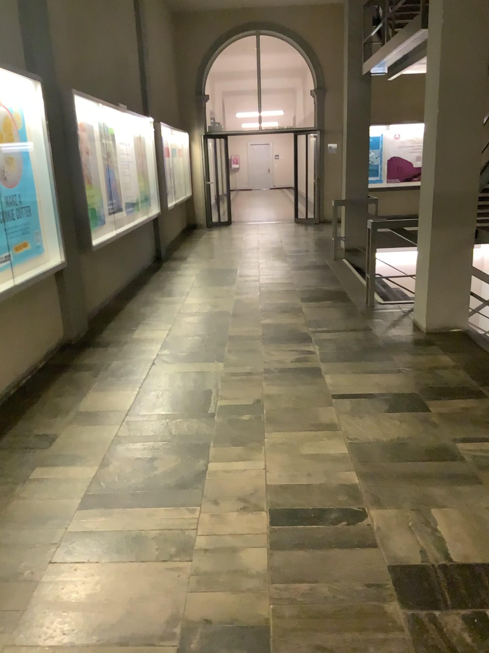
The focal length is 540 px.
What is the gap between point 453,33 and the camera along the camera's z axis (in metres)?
4.18

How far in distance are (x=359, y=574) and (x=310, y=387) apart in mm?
1786

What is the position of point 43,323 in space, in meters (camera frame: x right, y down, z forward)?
(-1.60, 0.04, 4.36)

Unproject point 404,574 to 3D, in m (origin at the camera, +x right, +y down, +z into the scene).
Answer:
(0.61, 0.95, 2.04)

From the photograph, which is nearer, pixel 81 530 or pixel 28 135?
pixel 81 530

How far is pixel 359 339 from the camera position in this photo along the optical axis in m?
4.66

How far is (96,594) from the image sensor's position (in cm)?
201

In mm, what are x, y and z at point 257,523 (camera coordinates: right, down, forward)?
(60, 888, 2371)

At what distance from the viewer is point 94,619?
189 cm

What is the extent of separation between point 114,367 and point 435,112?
3.25 m

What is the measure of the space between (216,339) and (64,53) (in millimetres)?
2893

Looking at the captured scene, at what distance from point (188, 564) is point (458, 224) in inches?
143

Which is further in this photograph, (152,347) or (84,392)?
(152,347)

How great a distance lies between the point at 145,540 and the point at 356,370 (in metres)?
2.22

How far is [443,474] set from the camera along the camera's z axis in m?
2.67

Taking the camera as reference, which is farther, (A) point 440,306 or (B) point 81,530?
(A) point 440,306

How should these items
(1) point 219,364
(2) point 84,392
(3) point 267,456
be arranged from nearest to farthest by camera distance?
(3) point 267,456 → (2) point 84,392 → (1) point 219,364

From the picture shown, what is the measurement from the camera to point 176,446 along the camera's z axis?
3.06 m

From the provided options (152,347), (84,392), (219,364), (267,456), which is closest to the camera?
(267,456)

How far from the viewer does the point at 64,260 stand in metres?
4.60

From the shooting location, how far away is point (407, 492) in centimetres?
254

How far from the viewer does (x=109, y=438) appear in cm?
316

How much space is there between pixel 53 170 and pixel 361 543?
3698 mm
